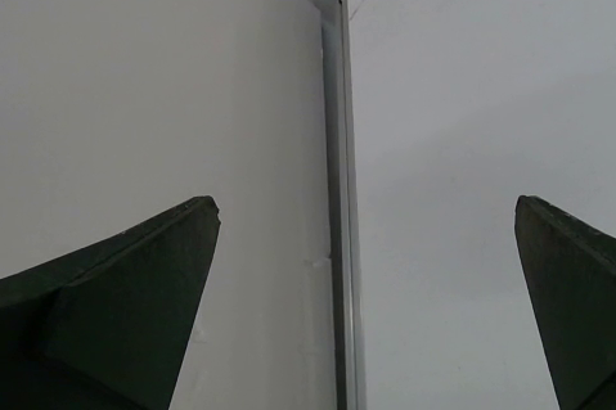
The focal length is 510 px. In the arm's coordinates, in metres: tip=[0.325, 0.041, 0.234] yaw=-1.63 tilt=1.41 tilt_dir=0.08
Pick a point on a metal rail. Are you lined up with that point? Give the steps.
Metal rail: at (341, 287)
Where the gripper would land if lowered vertically: (607, 305)
Offset right in the picture ≈ -0.265 m
Offset up in the picture ≈ 0.055 m
Picture right, in the arm's axes = (cos(yaw), sin(yaw)) = (cos(-1.63), sin(-1.63)) = (-0.059, -0.998)
Picture up, in the arm's axes = (-sin(yaw), cos(yaw)) = (0.998, -0.059)
Move = offset right * picture right + offset up * picture up = -0.265 * (-0.059, -0.998) + 0.055 * (0.998, -0.059) = (0.071, 0.261) m
Goal = tip + move = (0.325, 0.041) + (0.071, 0.261) = (0.396, 0.302) m
Distance to move = sqrt(0.071^2 + 0.261^2) = 0.270 m
Lined up (within 0.02 m)? 0.270 >= 0.02, so no
